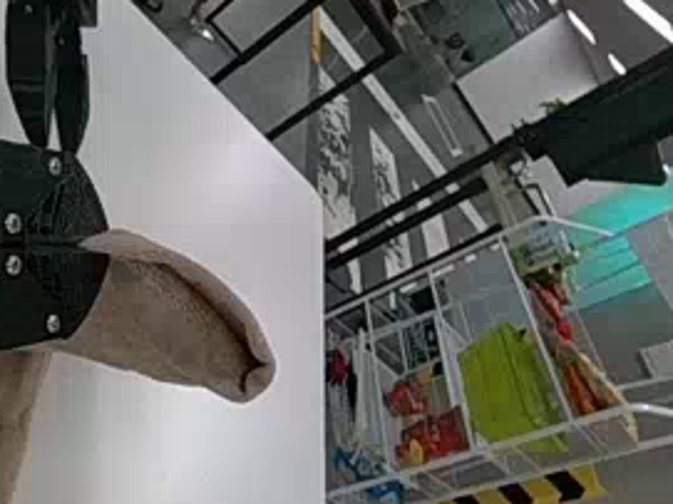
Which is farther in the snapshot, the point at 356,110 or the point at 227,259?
the point at 356,110

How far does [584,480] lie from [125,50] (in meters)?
2.08

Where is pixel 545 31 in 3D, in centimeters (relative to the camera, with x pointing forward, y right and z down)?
(819.8, 306.9, -328.8)

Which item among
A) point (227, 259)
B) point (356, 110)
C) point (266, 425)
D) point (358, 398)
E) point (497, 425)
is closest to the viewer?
point (266, 425)

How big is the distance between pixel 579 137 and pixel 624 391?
962 millimetres

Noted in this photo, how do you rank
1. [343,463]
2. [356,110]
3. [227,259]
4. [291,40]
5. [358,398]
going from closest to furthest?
[227,259] → [343,463] → [358,398] → [291,40] → [356,110]

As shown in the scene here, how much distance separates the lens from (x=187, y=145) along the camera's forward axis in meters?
0.74

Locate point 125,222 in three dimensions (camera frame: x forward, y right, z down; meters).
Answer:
(0.567, -0.230, -0.032)

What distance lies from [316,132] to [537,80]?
6.01 meters

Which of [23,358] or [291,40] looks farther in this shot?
[291,40]

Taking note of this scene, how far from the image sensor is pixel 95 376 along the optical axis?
452 millimetres

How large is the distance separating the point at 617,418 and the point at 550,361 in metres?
0.22

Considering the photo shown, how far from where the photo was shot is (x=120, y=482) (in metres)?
0.43

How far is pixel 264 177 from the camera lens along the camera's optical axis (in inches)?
35.15

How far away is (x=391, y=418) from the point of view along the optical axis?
183.5cm

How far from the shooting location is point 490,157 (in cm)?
219.3

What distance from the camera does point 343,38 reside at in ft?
18.91

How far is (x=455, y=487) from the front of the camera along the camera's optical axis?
1790 mm

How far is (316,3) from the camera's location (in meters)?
1.87

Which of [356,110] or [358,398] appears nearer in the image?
[358,398]

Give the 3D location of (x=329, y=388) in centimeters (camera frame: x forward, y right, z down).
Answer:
(207.8, -3.5, 52.2)

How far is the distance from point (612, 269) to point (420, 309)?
91.6 centimetres

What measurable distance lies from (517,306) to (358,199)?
5.588 ft
